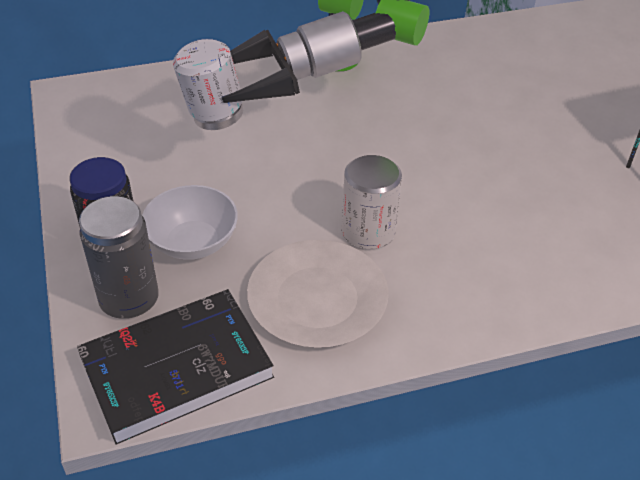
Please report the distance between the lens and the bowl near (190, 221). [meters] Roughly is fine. 1.14
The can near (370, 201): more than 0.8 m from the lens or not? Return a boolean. true
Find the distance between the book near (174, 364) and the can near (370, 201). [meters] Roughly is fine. 0.32
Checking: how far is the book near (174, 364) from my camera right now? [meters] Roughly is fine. 0.95
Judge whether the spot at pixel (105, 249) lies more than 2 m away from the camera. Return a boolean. false
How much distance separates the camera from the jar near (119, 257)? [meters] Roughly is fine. 0.94
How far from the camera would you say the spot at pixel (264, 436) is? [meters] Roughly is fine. 1.85
